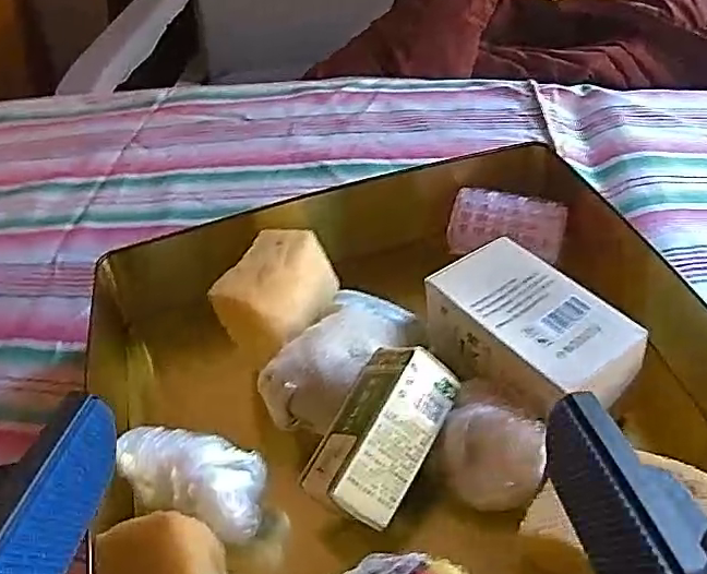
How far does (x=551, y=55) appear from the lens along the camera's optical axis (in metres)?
0.609

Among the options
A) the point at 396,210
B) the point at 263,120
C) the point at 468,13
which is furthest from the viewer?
the point at 468,13

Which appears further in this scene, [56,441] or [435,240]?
[435,240]

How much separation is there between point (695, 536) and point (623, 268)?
0.897 ft

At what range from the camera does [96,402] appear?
0.368ft

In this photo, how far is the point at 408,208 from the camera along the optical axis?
1.287 ft

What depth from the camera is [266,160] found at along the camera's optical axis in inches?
19.59

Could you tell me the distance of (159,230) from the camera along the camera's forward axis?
0.451 meters

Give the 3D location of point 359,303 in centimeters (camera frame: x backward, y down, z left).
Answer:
(-32.4, 0.8, -0.3)

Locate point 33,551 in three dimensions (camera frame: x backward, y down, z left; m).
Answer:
(-0.085, 0.040, 0.046)

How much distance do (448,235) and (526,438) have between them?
14.9 centimetres

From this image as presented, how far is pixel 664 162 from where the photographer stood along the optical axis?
44.7cm

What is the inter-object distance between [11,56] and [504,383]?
1299 millimetres

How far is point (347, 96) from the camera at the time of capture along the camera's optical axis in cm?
55.9

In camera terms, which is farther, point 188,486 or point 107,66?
point 107,66

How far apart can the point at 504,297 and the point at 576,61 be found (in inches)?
15.69

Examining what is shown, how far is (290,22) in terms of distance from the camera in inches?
39.83

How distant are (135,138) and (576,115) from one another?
0.375 meters

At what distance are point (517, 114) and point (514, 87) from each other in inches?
1.65

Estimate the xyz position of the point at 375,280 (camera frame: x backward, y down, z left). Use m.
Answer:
(-0.386, -0.003, -0.013)

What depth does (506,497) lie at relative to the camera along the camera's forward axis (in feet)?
0.826

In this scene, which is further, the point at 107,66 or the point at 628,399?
the point at 107,66

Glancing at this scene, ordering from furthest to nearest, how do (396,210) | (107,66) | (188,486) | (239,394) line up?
(107,66)
(396,210)
(239,394)
(188,486)
